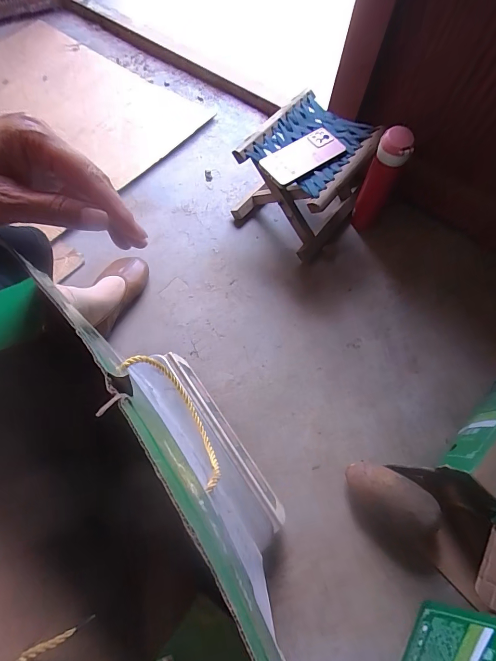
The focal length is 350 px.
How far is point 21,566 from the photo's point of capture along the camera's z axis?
0.30 meters

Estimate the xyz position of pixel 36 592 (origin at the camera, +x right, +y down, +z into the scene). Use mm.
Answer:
(-177, 221, 296)

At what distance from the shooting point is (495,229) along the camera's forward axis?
78.5 centimetres

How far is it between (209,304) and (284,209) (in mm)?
262

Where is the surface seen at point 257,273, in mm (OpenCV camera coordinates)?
(21, -127, 786)

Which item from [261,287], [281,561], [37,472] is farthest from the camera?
[261,287]

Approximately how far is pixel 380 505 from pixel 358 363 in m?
0.26

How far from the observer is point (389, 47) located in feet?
2.17

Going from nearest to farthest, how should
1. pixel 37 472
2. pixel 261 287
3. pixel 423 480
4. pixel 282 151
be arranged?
1. pixel 37 472
2. pixel 423 480
3. pixel 282 151
4. pixel 261 287

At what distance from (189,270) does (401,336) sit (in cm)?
47.0

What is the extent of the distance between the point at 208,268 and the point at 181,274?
0.06m

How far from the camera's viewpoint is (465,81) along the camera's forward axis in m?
0.68

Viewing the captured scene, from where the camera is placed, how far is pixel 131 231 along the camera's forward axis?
0.770 feet

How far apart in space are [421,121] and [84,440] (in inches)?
34.17

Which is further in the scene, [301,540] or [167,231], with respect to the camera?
[167,231]

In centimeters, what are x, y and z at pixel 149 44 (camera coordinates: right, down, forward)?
(-28.2, -82.0, 101.2)

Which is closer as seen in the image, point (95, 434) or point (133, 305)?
point (95, 434)

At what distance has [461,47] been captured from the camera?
64.3cm

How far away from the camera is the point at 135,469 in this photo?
15.92 inches

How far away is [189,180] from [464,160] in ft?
2.07

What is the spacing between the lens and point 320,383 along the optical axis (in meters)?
0.68

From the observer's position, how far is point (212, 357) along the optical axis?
68.9cm
